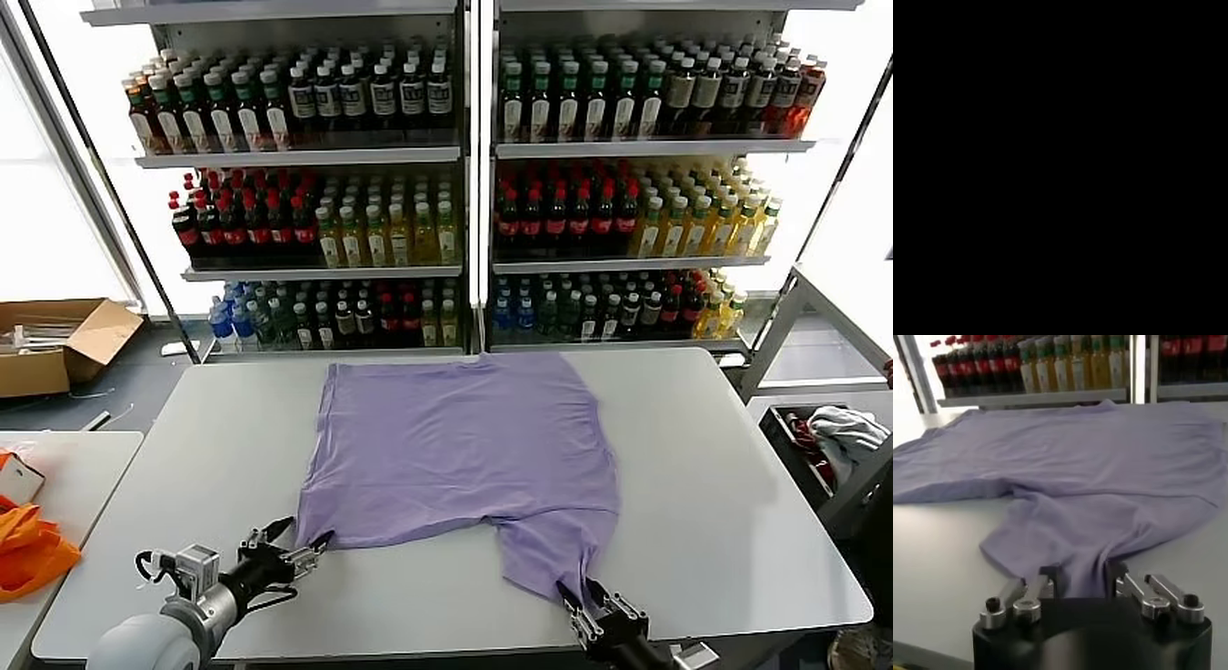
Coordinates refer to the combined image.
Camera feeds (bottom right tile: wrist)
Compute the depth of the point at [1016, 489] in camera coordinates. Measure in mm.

358 millimeters

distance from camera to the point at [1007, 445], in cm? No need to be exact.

52 centimeters

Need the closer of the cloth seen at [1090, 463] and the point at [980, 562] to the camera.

the point at [980, 562]

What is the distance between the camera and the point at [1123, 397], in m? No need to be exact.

1.10 meters

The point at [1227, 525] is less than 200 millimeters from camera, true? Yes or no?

no

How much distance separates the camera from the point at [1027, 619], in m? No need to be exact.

0.15 meters

